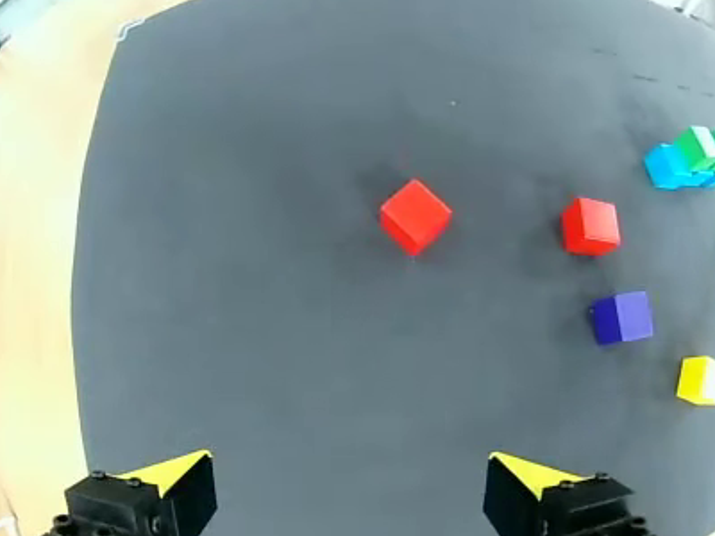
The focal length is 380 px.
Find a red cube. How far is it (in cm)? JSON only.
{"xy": [412, 215], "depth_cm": 20.9}
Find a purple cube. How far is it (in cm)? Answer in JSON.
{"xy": [622, 317], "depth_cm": 18.9}
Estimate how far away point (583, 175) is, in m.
0.23
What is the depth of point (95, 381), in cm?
23.9
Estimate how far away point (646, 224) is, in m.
0.23
